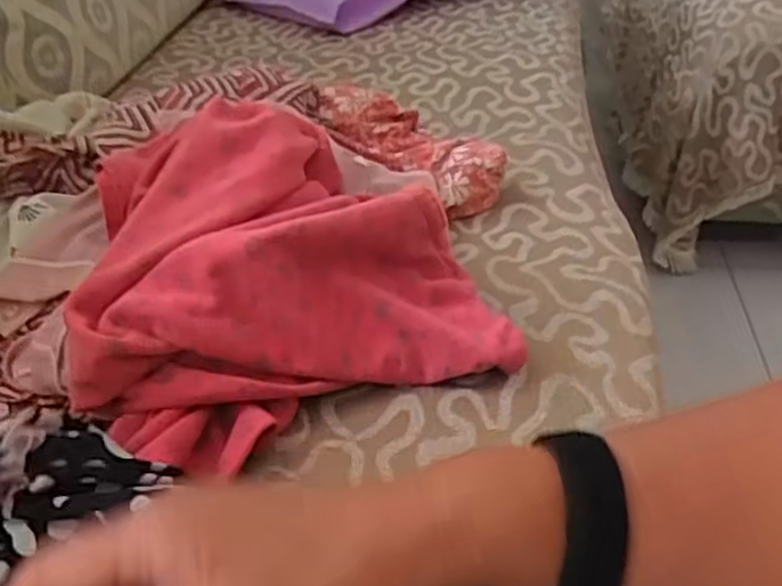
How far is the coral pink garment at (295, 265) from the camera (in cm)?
49.8
